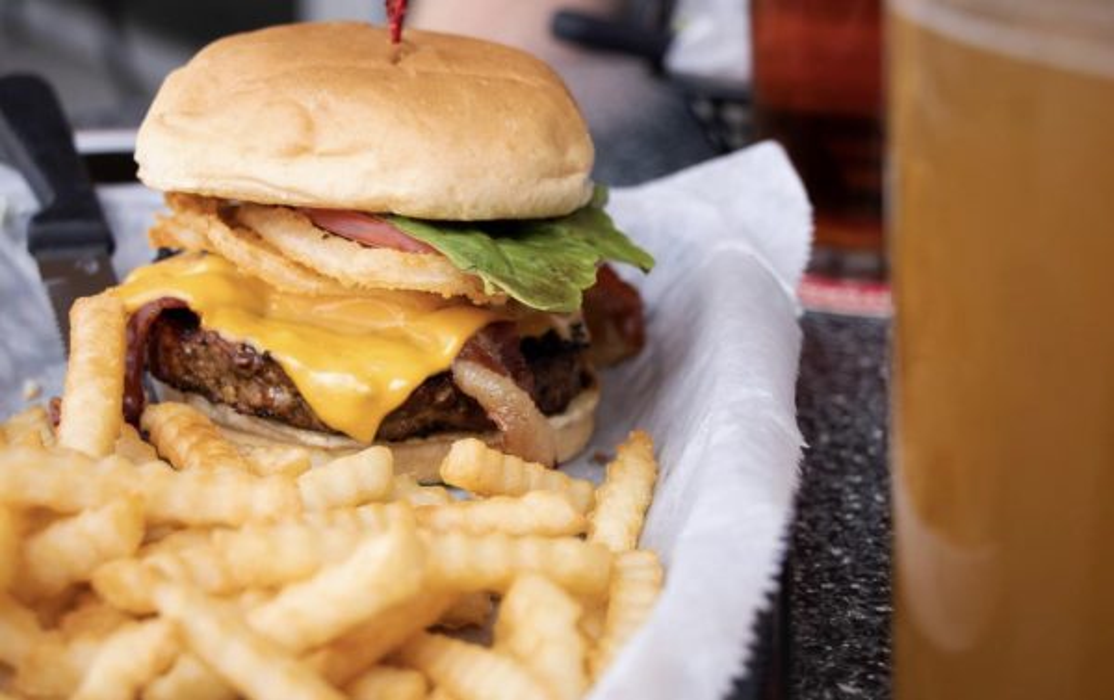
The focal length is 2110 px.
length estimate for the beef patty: 112 mm
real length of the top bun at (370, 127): 110 mm
